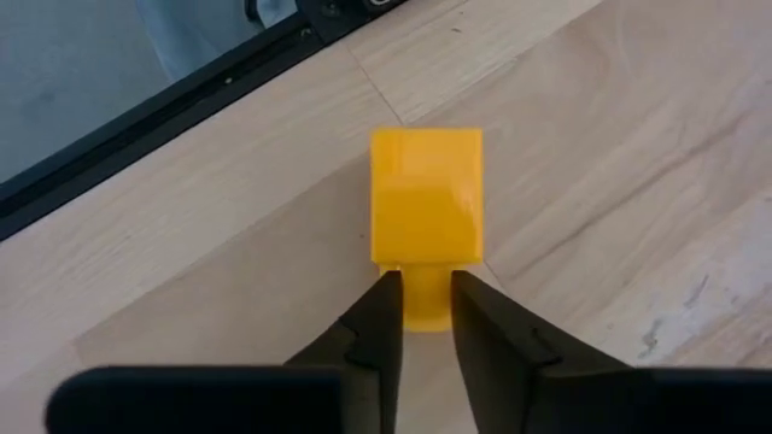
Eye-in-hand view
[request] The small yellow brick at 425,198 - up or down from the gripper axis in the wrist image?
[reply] up
